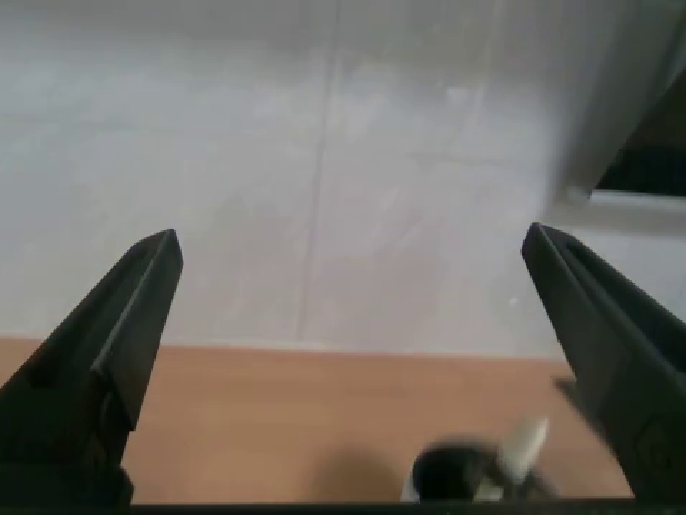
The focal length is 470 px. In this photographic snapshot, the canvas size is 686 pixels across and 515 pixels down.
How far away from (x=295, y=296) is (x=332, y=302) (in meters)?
0.077

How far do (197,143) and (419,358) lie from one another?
1.964 ft

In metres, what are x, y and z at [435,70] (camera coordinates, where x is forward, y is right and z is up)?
(0.772, 0.151, 0.307)

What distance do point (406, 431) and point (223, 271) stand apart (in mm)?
428

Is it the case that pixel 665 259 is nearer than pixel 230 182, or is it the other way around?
pixel 230 182

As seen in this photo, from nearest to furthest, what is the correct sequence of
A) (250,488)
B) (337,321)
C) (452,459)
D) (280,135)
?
(452,459) < (250,488) < (280,135) < (337,321)

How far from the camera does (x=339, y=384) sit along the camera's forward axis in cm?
83.5

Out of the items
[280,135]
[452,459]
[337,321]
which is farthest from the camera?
[337,321]

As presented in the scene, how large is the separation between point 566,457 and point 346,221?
0.547 m

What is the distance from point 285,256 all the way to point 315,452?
13.84 inches

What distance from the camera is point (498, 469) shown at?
0.451 meters

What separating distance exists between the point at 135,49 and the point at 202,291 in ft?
1.386

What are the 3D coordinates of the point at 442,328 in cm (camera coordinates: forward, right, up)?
(101.3, 21.4, -15.3)

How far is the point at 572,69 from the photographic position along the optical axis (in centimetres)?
81.6

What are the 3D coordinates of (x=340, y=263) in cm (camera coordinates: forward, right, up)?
(89.5, -0.5, -1.2)

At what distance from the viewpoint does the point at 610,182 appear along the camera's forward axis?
726 millimetres

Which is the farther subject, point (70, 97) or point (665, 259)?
point (665, 259)

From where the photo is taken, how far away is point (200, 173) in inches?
30.30

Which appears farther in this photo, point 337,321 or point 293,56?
point 337,321

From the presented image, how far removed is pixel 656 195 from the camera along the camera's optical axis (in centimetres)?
72.8

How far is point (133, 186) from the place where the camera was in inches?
29.83

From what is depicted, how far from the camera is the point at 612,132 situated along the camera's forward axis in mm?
884

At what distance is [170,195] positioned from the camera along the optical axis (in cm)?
77.6
